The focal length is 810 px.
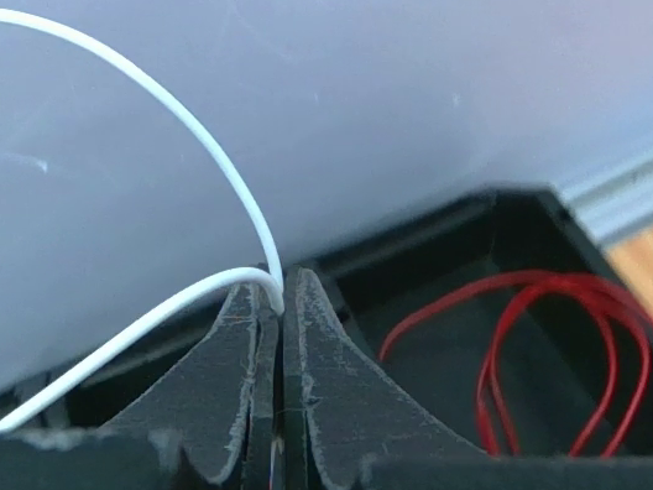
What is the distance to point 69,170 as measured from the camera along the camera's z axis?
274 mm

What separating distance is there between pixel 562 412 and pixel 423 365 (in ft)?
0.226

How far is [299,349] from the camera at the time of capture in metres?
0.103

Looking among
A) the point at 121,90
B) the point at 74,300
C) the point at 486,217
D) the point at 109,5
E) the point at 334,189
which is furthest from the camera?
the point at 486,217

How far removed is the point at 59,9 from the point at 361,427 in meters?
0.177

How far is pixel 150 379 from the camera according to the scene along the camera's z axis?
1.206 feet

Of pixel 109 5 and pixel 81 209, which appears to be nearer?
pixel 109 5

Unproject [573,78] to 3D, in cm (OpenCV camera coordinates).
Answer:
(12.2, -8.3, 40.2)

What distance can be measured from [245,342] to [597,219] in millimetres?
420

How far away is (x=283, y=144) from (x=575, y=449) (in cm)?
19.5

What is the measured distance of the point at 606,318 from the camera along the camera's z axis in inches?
13.87

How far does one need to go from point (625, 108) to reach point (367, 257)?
7.25 inches

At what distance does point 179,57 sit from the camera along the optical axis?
0.836ft

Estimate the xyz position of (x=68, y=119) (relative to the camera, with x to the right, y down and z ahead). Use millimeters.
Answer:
(-84, -41, 253)

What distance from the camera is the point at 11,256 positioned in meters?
0.299

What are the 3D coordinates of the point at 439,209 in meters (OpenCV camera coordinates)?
(0.057, -0.019, 0.415)

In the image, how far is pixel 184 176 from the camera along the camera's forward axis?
0.310 m

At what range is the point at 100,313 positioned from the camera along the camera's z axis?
0.368m

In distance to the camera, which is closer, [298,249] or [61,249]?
[61,249]

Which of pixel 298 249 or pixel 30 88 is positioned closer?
pixel 30 88

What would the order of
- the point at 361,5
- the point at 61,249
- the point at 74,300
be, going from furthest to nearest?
1. the point at 74,300
2. the point at 61,249
3. the point at 361,5

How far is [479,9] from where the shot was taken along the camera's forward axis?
314mm

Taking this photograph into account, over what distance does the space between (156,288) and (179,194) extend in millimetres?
71
